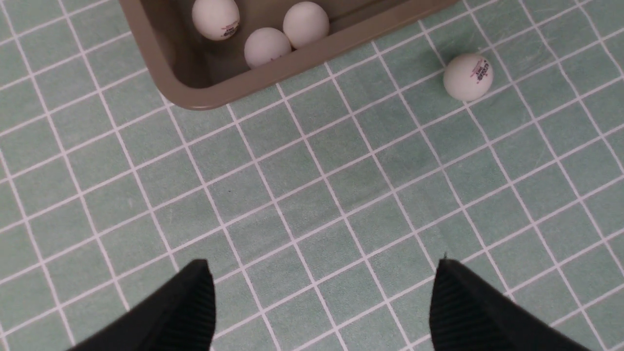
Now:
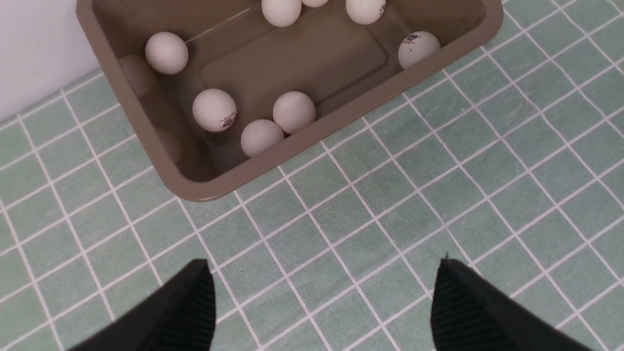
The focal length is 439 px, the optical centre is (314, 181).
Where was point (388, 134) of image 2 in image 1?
[398, 65]
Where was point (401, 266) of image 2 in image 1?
[392, 203]
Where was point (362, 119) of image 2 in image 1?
[373, 44]
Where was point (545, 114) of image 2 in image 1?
[562, 63]
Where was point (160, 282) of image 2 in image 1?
[143, 192]
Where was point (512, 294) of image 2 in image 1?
[497, 242]
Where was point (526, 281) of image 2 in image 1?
[514, 230]
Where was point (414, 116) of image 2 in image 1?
[427, 49]
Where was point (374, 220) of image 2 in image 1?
[371, 154]
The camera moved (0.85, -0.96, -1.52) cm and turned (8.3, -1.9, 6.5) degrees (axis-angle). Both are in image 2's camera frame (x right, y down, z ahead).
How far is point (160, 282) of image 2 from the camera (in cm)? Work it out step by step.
In image 1: (143, 192)
Lens distortion: small
With the camera's turn undone = (143, 192) rotated by (-8.3, 1.9, -6.5) degrees = (163, 274)
Shift in y = 274 - 282 = -8 px, too small to triangulate
Estimated depth ~ 39.3 cm
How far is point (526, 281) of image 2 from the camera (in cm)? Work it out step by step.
In image 1: (514, 230)
Lens distortion: small
With the camera's turn undone = (514, 230) rotated by (-8.3, 1.9, -6.5) degrees = (545, 272)
Shift in x = 545 - 526 = 19 px
Pixels from centre = 545 - 314 = 231 px
Depth = (focal length * move right - pixels from centre * move ahead) / shift = (439 * 0.85 - 231 * (-1.52)) / 19 = (373.15 - (-351.12)) / 19 = 724.27 / 19 = 38.1 cm
